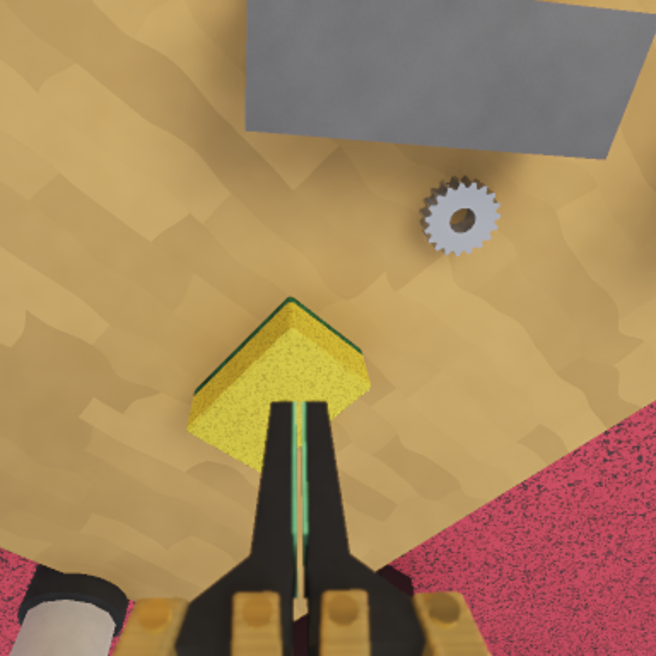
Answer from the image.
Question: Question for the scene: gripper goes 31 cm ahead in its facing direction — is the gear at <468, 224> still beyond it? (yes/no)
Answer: No.

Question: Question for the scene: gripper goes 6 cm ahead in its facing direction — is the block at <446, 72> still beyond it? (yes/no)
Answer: Yes.

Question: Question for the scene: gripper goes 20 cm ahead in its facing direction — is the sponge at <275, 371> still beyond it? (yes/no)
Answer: No.

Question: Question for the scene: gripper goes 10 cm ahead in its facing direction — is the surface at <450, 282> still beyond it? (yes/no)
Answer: Yes.

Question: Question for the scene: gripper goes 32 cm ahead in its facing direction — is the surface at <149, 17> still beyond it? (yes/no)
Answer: No.

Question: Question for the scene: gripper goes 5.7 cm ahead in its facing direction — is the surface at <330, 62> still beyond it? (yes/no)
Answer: Yes.

